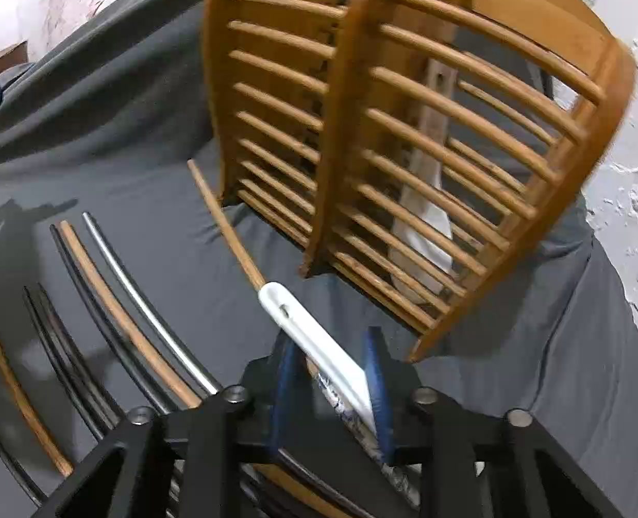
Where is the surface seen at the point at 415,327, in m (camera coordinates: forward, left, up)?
(0.138, -0.044, -0.031)

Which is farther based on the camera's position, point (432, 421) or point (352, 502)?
point (352, 502)

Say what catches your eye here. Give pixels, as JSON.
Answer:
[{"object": "slatted bamboo holder", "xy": [410, 126]}, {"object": "white spoon", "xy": [433, 248]}]

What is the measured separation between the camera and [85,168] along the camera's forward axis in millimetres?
172

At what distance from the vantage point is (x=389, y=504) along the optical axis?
0.302ft

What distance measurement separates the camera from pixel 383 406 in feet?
0.263

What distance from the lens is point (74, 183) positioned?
16.2 cm

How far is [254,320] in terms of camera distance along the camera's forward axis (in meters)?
0.134

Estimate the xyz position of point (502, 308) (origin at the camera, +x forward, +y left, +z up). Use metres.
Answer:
(0.162, -0.107, -0.030)

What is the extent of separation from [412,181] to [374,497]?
0.117m

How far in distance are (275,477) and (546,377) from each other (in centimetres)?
14.5

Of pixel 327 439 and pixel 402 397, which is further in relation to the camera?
pixel 327 439

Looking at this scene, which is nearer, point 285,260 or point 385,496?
point 385,496

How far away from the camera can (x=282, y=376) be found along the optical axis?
9.2 centimetres

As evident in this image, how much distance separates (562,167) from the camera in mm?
62

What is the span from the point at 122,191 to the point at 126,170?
2.2 cm

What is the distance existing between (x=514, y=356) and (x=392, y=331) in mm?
73

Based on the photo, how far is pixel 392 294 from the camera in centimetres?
13.5
